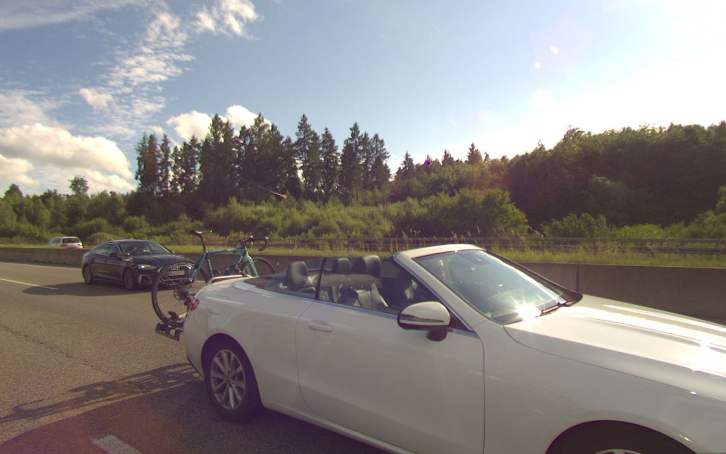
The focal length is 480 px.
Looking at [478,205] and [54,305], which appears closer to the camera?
[54,305]

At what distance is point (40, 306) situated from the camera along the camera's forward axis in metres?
10.4

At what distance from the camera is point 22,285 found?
15.5 meters

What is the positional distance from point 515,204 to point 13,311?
3394cm

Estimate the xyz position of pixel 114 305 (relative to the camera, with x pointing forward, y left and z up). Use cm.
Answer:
(1041, 544, -167)

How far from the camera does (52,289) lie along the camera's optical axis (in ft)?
46.6

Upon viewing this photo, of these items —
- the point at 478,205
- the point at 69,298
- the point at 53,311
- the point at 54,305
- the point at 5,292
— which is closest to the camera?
the point at 53,311

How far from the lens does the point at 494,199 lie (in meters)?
36.5

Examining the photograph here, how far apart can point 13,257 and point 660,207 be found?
3457 inches

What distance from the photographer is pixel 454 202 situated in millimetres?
38337

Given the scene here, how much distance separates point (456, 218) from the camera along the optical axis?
37.1 meters

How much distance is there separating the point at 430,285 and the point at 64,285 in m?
15.0

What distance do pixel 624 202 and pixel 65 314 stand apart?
8659cm

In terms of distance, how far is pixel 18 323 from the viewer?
27.8ft

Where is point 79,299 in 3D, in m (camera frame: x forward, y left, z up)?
(11.70, 7.00, -1.73)

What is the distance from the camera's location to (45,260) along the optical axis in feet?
91.2

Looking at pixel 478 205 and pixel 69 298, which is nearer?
pixel 69 298

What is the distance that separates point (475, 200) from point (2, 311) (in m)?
31.2

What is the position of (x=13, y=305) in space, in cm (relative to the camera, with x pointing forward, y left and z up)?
(1082, 802, -176)

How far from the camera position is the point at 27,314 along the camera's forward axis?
937cm

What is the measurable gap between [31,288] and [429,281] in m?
14.6

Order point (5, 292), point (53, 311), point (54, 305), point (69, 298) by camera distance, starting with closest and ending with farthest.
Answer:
point (53, 311) → point (54, 305) → point (69, 298) → point (5, 292)
